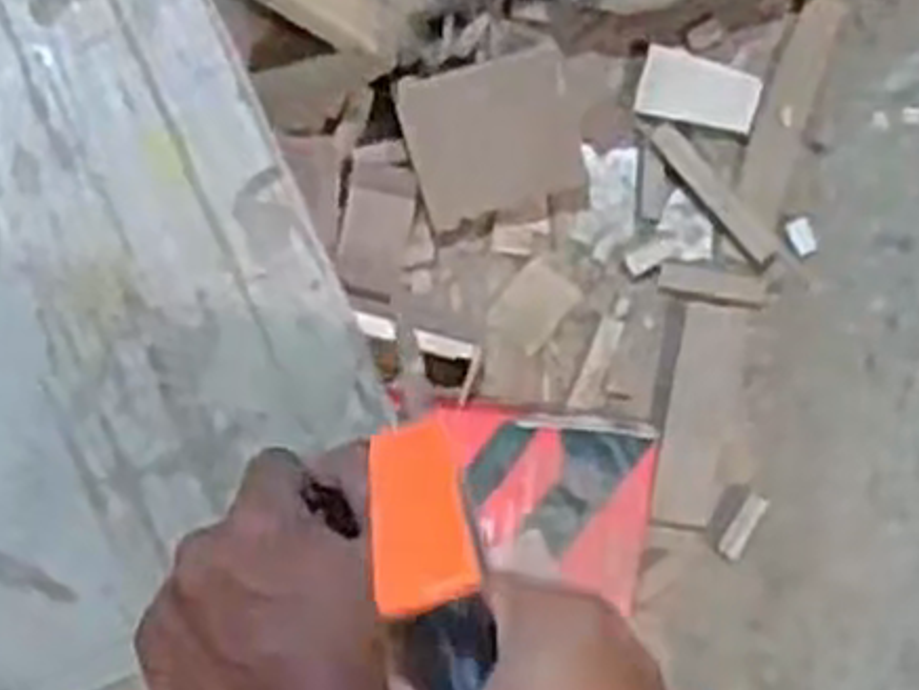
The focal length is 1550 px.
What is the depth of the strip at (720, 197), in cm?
127.4
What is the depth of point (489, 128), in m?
1.25
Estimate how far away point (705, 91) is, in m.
1.26
